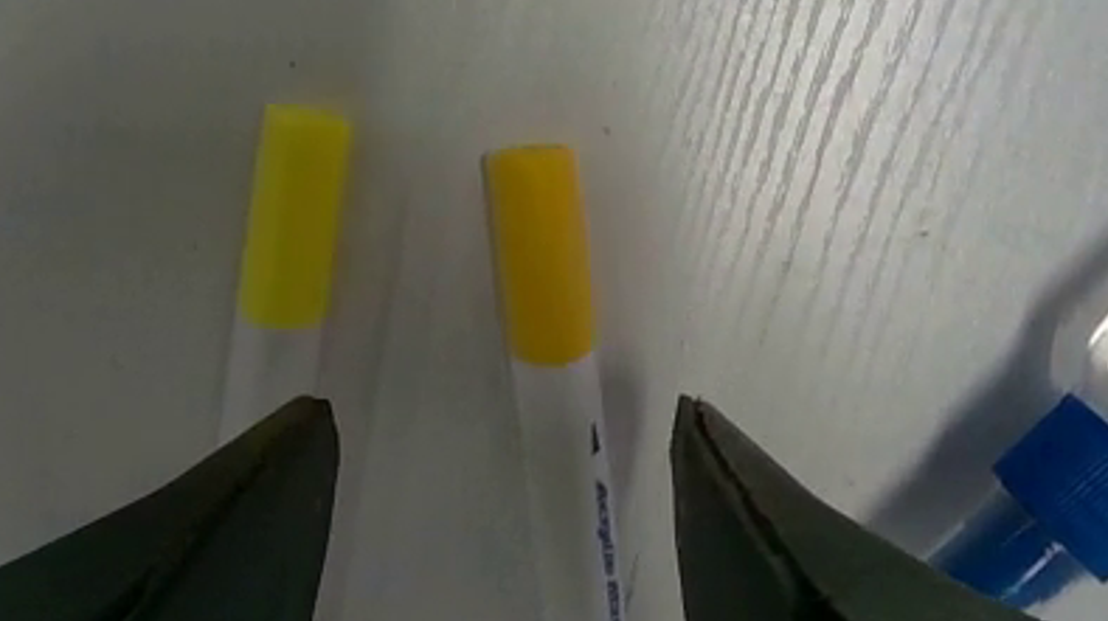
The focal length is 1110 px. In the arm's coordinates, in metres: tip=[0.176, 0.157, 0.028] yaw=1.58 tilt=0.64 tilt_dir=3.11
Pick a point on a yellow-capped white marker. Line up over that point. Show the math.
Yellow-capped white marker: at (535, 198)
Going straight down, the gripper lands at: (502, 381)
Gap right in the picture ≈ 0.004 m
Gap up in the picture ≈ 0.029 m
Picture right, in the arm's axes = (cos(yaw), sin(yaw)) = (cos(1.58), sin(1.58)) = (-0.009, 1.000)
Picture up, in the arm's axes = (-sin(yaw), cos(yaw)) = (-1.000, -0.009)
Move = gap right × picture right + gap up × picture up = 0.004 × (-0.009, 1.000) + 0.029 × (-1.000, -0.009) = (-0.029, 0.004) m
New position = tip + move = (0.176, 0.157) + (-0.029, 0.004) = (0.147, 0.161) m
Distance to move = √((-0.029)² + 0.004²) = 0.029 m
Lined up already (within 0.02 m)? 0.029 ≥ 0.02, so no
